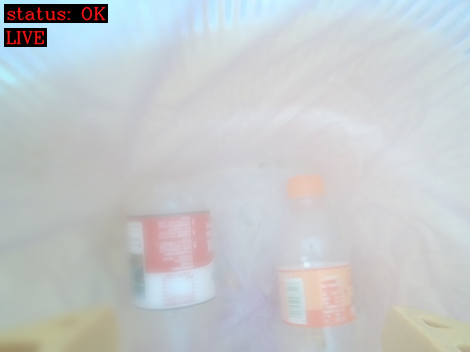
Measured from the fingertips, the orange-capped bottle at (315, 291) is 16.4 centimetres away.
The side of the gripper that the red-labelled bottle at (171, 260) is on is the left.
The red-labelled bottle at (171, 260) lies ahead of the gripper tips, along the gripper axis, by 11.8 centimetres.
